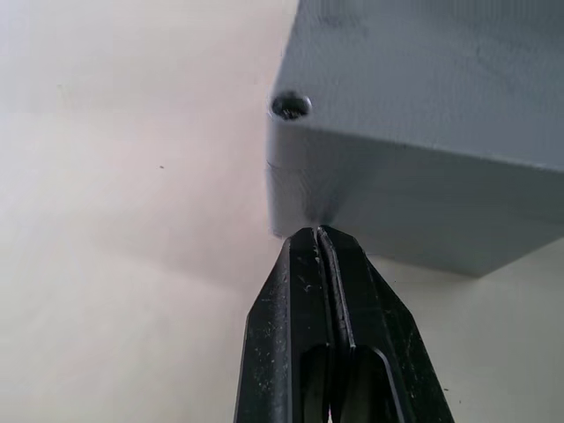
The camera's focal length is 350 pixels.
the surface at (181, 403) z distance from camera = 92mm
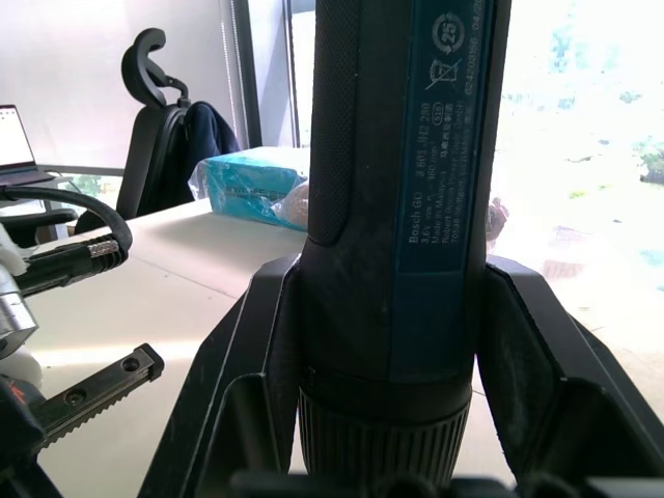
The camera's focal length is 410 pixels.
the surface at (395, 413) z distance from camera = 77mm
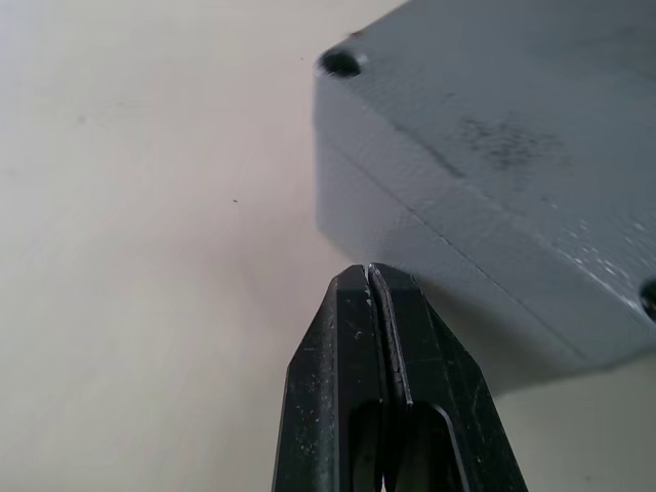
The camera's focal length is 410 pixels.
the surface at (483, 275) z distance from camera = 69mm
